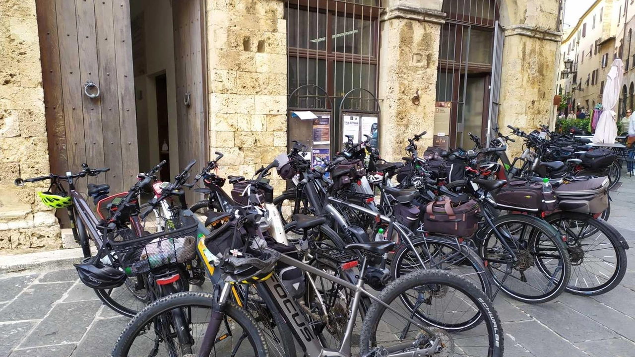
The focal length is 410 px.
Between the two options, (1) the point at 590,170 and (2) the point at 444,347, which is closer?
(2) the point at 444,347

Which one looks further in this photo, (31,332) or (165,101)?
(165,101)

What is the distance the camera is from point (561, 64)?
52062 millimetres

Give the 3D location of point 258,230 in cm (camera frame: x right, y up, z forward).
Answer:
(-30, -26, 210)

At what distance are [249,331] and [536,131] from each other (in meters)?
6.16

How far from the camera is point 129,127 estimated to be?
187 inches

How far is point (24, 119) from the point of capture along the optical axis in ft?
13.4

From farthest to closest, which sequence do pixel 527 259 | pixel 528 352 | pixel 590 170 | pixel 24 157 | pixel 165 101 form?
pixel 165 101 > pixel 590 170 > pixel 24 157 > pixel 527 259 > pixel 528 352

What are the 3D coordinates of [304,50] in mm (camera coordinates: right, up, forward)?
(-187, 1811, 5844)

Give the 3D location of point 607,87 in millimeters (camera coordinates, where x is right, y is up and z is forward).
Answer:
(6360, 2002, 9023)

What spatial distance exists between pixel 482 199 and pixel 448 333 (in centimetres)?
139

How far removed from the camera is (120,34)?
15.1ft

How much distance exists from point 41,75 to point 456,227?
13.8ft

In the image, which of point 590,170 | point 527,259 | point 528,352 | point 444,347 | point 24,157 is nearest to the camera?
point 444,347

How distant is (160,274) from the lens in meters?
2.20

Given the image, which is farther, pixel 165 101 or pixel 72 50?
pixel 165 101

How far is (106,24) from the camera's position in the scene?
4.52m

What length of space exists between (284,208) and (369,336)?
3.32 m

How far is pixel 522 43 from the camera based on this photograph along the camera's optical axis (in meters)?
7.74

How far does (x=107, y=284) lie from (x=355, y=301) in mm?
1289

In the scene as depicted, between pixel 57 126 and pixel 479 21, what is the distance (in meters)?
6.97

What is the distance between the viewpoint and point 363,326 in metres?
2.10

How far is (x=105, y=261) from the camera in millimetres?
2480
